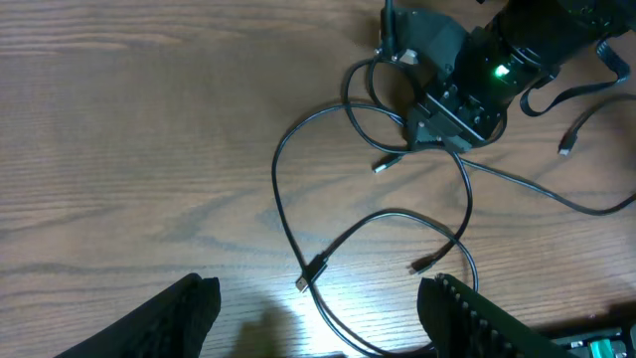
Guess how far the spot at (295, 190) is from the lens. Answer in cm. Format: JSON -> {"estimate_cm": 36.3}
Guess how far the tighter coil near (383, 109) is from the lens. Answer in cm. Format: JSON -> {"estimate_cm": 37.8}
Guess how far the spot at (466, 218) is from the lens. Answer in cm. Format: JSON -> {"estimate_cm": 37.1}
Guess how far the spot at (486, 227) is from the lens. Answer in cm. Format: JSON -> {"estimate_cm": 37.3}
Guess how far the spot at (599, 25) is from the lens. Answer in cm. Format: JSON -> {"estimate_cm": 18.0}
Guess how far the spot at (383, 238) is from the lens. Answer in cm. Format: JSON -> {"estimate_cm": 36.3}
